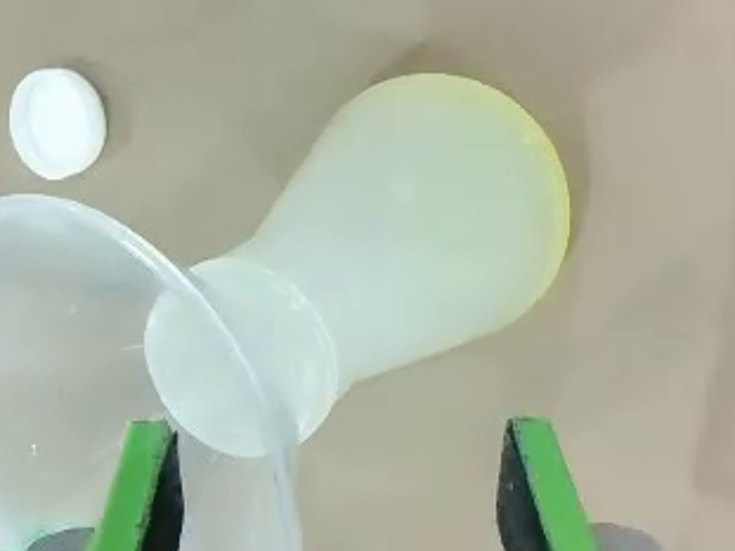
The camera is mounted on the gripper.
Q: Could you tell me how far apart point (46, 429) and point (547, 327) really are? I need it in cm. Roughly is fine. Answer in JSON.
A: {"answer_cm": 21}
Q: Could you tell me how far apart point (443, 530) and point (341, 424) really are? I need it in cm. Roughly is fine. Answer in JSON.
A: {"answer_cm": 7}
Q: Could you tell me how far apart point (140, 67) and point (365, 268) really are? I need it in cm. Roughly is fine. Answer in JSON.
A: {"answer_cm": 22}
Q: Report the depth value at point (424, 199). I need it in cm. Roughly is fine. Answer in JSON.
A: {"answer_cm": 24}
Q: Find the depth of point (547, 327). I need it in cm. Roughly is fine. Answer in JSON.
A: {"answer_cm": 34}
